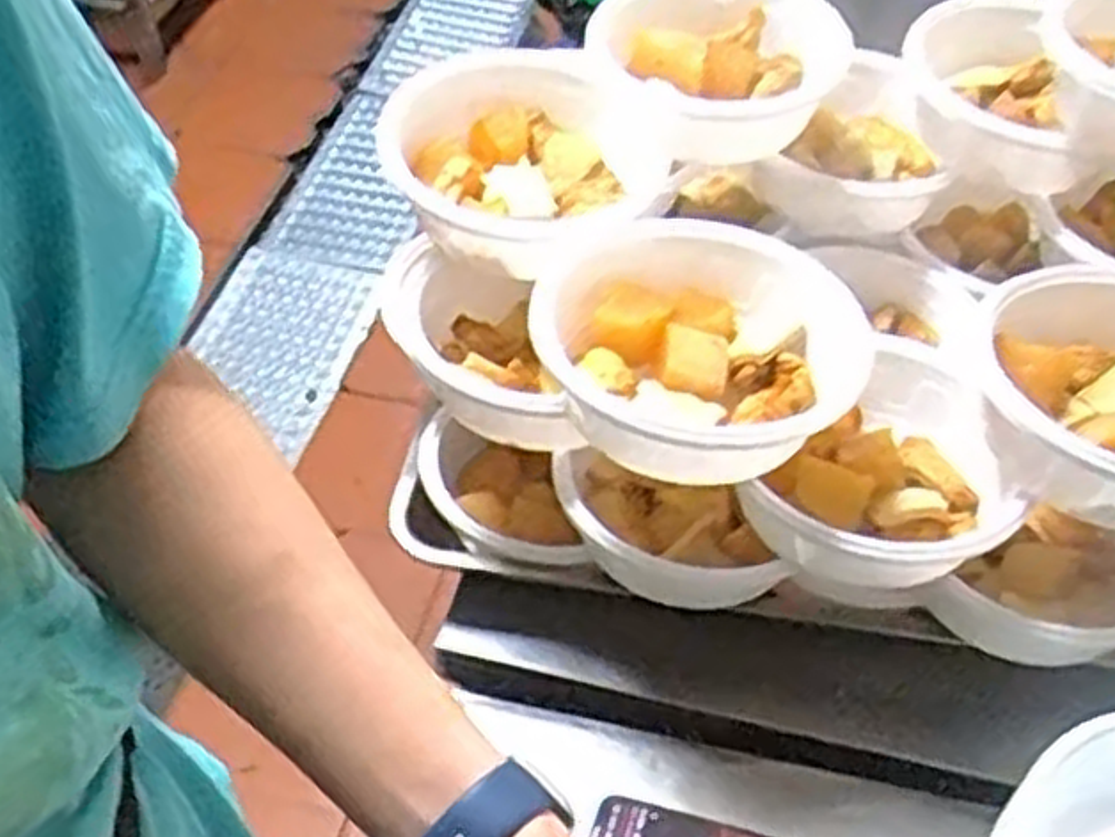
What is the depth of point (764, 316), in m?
0.59
